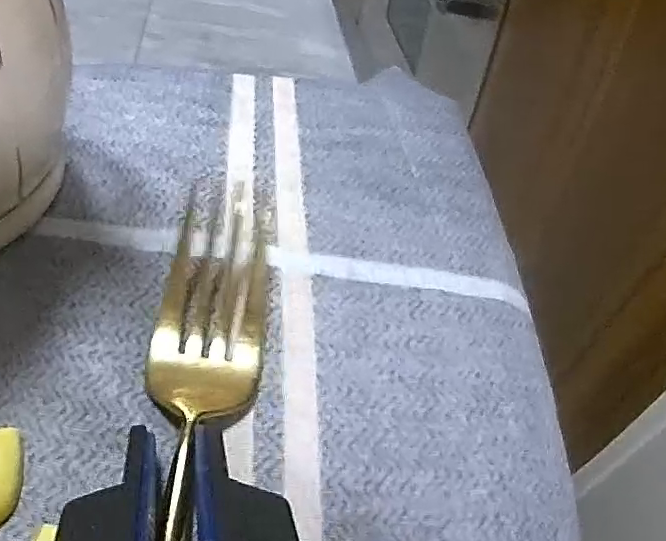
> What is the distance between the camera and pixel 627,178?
Approximately 366 mm
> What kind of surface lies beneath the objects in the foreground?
Grey-blue fabric with pale stripes
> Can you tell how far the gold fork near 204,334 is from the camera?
Approximately 139 mm
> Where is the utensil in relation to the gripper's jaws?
The utensil's handle is between the gripper's two jaws.
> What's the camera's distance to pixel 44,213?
Approximately 163 mm
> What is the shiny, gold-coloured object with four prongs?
A fork
